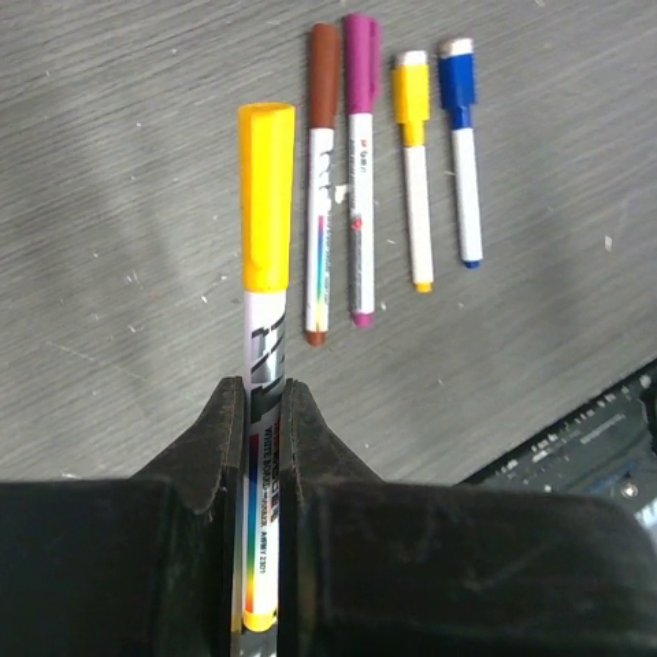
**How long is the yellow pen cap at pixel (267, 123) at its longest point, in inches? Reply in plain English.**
I'd put the yellow pen cap at pixel (267, 123) at 1.6 in.

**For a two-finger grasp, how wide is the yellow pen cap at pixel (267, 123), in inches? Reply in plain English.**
It measures about 0.4 in.

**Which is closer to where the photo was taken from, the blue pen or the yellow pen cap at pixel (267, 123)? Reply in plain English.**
The yellow pen cap is closer.

